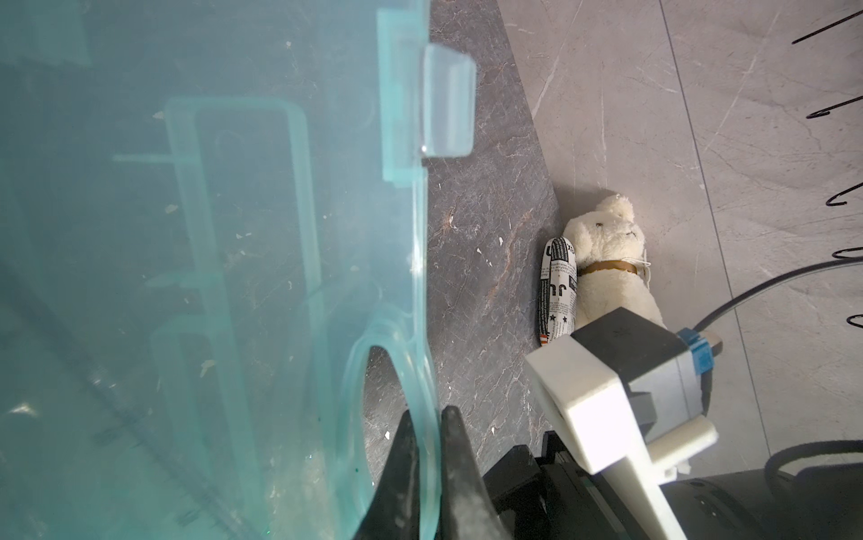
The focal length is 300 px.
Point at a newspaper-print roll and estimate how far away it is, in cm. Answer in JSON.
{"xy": [558, 274], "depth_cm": 40.8}
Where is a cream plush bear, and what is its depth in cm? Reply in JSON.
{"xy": [607, 239], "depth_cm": 44.4}
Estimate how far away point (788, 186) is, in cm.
38.2
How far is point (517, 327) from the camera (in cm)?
38.4
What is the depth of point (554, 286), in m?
0.404
